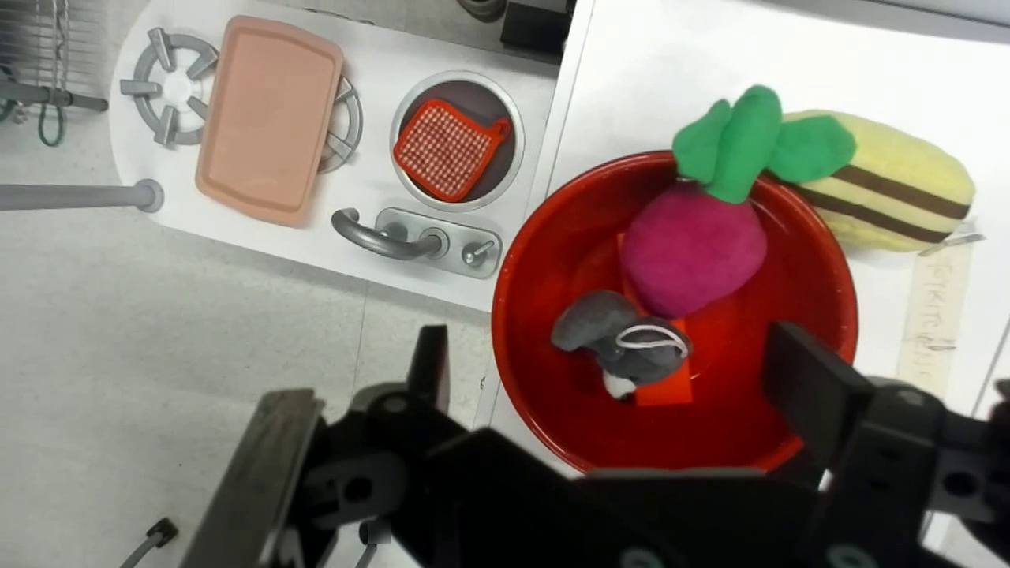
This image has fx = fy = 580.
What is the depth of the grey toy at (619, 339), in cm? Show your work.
True span ≈ 5.7 cm
Edges: (571, 304), (669, 376)
Span in the image = √((669 - 571)² + (376 - 304)²) = 122 px
Distance from the camera = focal length · true span / span in the image = 580 · 5.7 / 122 = 27.1 cm
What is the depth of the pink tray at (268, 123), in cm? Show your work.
True span ≈ 15.3 cm
Edges: (209, 106), (328, 135)
Span in the image = √((328 - 209)² + (135 - 106)²) = 122 px
Distance from the camera = focal length · true span / span in the image = 580 · 15.3 / 122 = 72.7 cm
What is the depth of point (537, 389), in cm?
29.6
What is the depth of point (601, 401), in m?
0.31
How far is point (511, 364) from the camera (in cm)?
28.2
